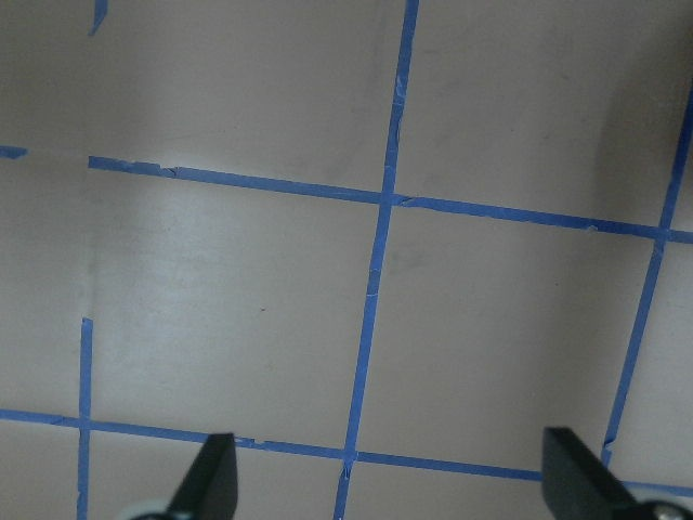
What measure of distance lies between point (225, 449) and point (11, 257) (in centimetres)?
39.7

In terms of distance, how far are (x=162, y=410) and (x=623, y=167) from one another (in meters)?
0.45

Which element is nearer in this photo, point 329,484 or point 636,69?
point 636,69

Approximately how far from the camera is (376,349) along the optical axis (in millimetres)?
444

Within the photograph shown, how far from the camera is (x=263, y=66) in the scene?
39.9 cm

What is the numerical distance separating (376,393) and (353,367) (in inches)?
1.26

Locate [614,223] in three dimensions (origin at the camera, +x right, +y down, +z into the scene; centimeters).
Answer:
(22.2, -3.0, 42.1)

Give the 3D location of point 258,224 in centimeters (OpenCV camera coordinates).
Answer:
(-7.6, -3.0, 42.4)

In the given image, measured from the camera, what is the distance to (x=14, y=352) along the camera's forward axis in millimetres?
449

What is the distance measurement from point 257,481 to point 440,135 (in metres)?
0.35

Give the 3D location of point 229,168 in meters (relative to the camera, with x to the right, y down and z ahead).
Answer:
(-0.099, -0.075, 0.415)

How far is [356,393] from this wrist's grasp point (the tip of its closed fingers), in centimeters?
29.9

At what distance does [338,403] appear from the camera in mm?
455

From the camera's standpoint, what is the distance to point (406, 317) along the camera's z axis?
43.8cm

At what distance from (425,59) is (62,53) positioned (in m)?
0.29

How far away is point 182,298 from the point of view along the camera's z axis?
1.434 ft

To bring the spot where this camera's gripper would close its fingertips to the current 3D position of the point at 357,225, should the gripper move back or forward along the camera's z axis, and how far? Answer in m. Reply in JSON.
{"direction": "forward", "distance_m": 0.263}

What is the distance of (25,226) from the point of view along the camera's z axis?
1.398 ft

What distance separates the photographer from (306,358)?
446mm

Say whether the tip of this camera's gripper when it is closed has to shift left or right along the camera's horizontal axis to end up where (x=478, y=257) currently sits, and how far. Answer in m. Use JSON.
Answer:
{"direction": "right", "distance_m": 0.098}

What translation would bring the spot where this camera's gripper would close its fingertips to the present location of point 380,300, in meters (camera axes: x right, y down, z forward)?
(0.016, -0.023, 0.275)

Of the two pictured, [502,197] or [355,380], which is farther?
[355,380]

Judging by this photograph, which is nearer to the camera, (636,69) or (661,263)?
(636,69)

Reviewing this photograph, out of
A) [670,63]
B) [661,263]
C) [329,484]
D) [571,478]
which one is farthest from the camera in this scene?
[329,484]

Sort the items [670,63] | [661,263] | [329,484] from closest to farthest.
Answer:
[670,63] → [661,263] → [329,484]

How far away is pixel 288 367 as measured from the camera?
0.45 meters

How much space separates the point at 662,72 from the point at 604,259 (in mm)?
155
